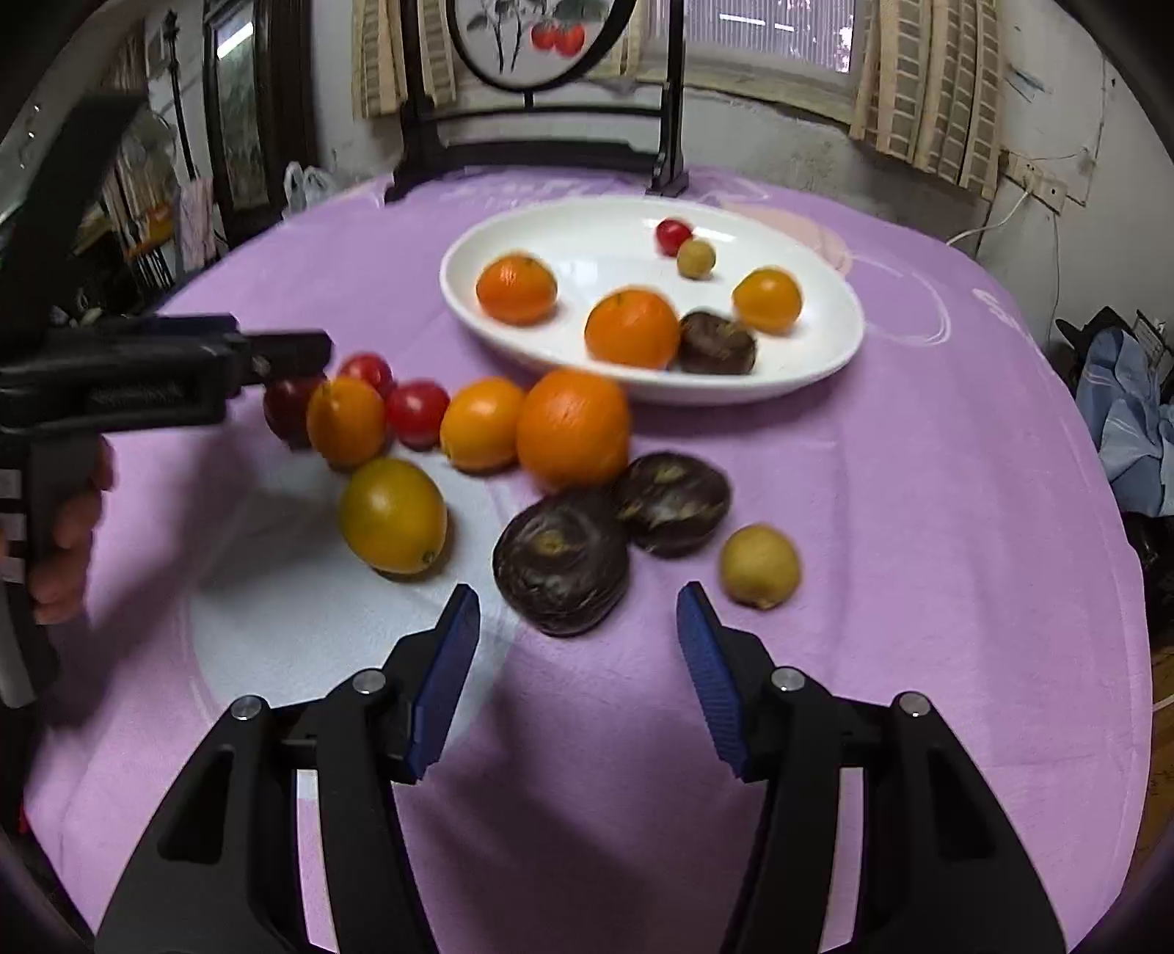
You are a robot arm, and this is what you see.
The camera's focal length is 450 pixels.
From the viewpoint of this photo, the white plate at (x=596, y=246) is 311 mm away.
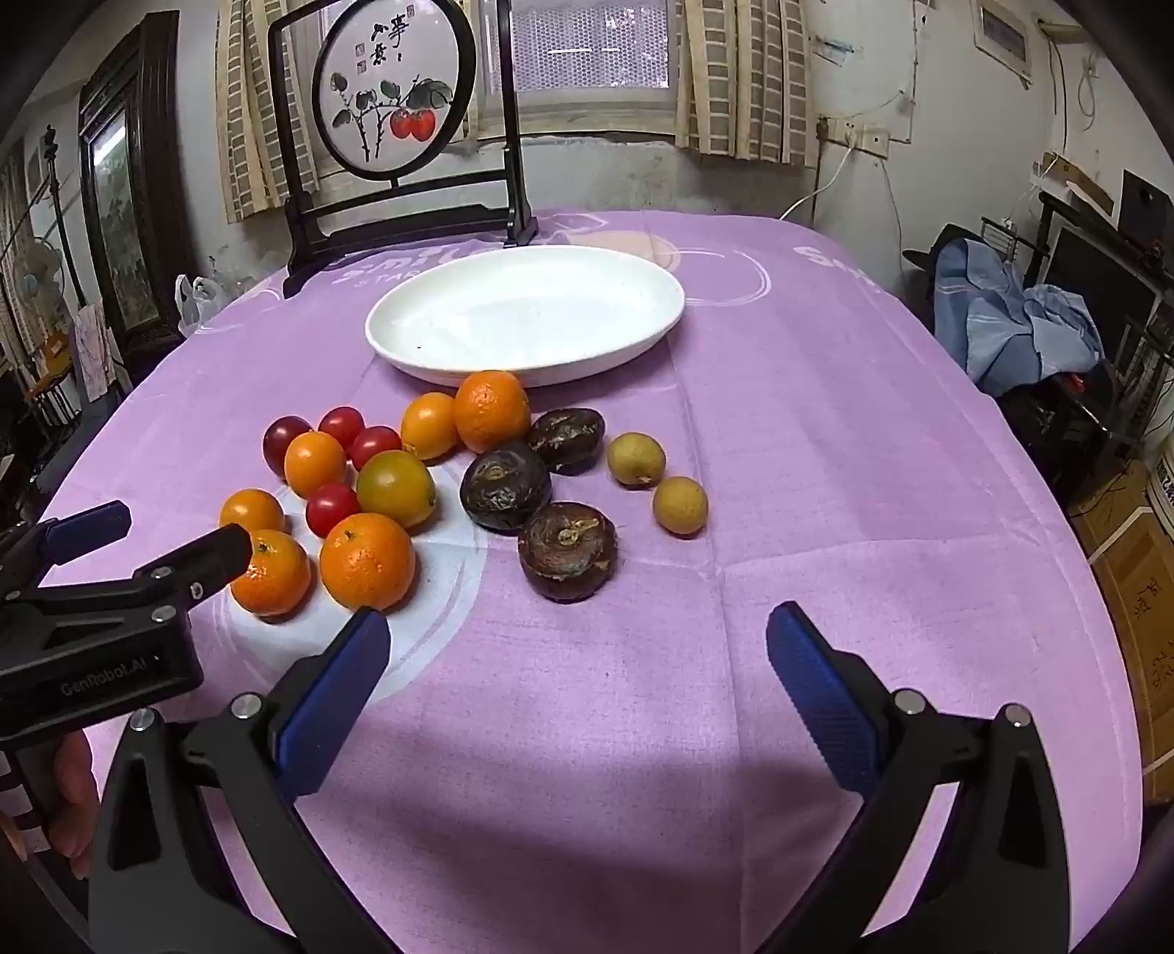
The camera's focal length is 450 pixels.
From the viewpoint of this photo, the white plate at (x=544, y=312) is 369 mm away.
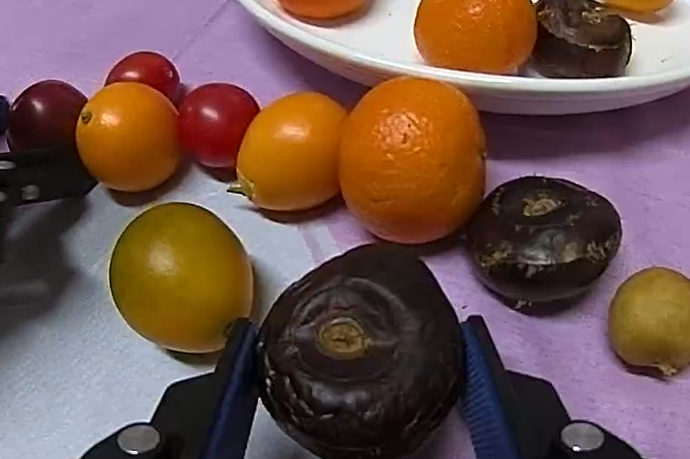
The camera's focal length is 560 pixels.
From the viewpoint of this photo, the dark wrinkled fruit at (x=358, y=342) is 106 mm away.
